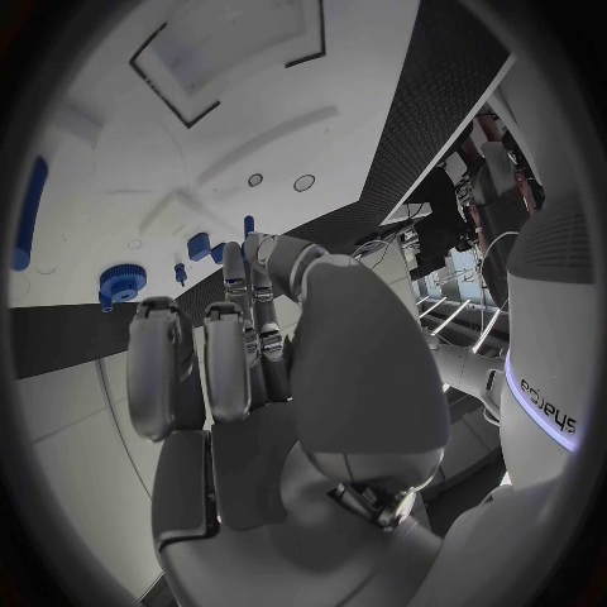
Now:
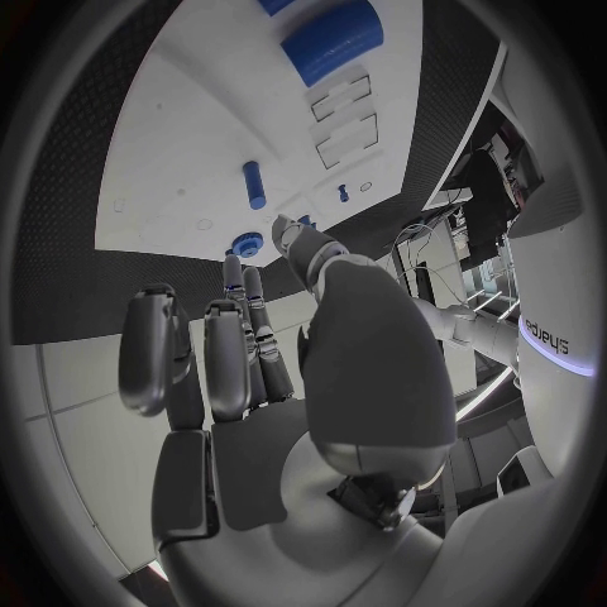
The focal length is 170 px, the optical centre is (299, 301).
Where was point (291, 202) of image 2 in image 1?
[163, 214]
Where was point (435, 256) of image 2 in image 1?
[390, 270]
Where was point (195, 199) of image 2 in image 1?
out of view
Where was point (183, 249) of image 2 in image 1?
[44, 295]
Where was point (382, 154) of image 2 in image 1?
[336, 117]
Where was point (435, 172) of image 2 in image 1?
[409, 176]
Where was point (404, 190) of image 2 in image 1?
[364, 196]
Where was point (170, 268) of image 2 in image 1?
[46, 314]
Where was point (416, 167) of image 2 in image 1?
[388, 162]
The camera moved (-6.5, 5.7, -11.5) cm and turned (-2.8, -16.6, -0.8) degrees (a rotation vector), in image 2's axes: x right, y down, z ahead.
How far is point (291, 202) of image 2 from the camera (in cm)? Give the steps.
Match in image 1: (163, 214)
Lens distortion: too large to triangulate
Estimated depth ≈ 24.7 cm
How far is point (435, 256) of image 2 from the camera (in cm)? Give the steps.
Match in image 1: (390, 270)
Lens distortion: too large to triangulate
Estimated depth ≈ 112.4 cm
